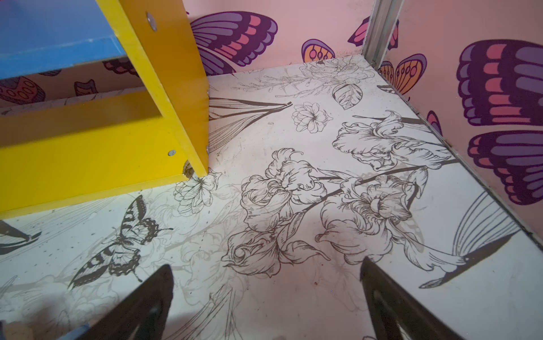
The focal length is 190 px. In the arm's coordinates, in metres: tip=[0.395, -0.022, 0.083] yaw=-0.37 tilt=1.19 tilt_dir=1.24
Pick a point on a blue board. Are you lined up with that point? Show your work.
Blue board: at (55, 34)
Going straight down, the gripper lands at: (273, 301)
Error right in the image: about -0.125 m
Error up in the image: about 0.113 m
Image right, in the arm's axes = (cos(yaw), sin(yaw)) = (cos(-0.37), sin(-0.37)) = (0.932, -0.362)
Image up, in the arm's axes = (-sin(yaw), cos(yaw)) = (0.362, 0.932)
Move = error right * image right + error up * image up = -0.125 * (0.932, -0.362) + 0.113 * (0.362, 0.932) = (-0.076, 0.151) m
Target = tip + move = (0.395, -0.022) + (-0.076, 0.151) = (0.319, 0.129) m
Length of the move = sqrt((-0.076)^2 + 0.151^2) = 0.169 m
Lined up (within 0.02 m)? 0.169 >= 0.02, so no
